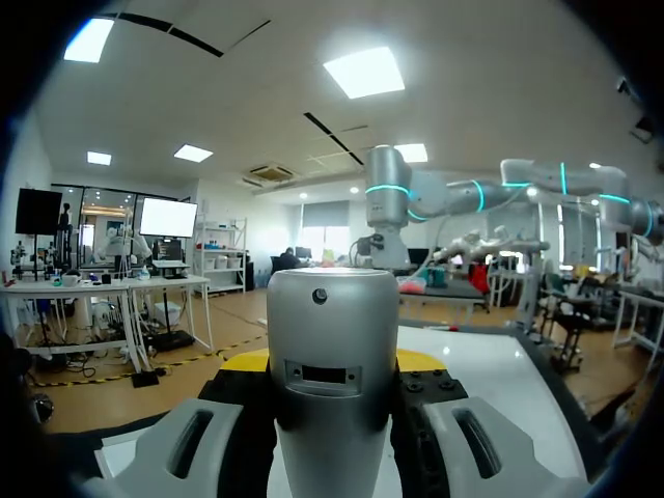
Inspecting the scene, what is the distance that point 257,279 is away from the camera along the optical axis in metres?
5.40

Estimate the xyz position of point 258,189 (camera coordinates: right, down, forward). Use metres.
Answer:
(-1.964, -1.692, 5.119)

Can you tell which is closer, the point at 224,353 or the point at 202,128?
the point at 224,353

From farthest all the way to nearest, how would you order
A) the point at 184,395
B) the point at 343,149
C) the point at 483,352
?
the point at 343,149 > the point at 184,395 > the point at 483,352

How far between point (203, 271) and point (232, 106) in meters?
3.18

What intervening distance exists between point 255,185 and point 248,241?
139.7cm

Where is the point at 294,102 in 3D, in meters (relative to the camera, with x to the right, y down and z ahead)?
(-0.469, -1.695, 1.949)

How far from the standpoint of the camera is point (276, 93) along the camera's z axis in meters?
1.78

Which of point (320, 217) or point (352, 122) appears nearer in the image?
point (352, 122)

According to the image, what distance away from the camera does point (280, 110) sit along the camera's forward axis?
208.8 cm

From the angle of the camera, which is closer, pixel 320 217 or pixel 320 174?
pixel 320 174

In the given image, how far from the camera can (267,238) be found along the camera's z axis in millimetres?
5591

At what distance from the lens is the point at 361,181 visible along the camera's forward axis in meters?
4.26

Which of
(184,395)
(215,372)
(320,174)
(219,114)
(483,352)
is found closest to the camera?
(483,352)

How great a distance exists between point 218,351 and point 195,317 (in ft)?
3.88

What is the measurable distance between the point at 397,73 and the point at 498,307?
181.92 inches

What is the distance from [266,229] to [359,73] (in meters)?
4.73

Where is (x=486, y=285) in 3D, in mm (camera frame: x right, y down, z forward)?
(2707, 534, 3304)

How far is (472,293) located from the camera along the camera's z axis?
5.112 feet

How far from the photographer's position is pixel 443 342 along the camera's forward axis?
581mm

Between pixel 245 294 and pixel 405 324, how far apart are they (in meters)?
4.53

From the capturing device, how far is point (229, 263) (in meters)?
4.59

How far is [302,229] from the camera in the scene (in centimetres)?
590.2
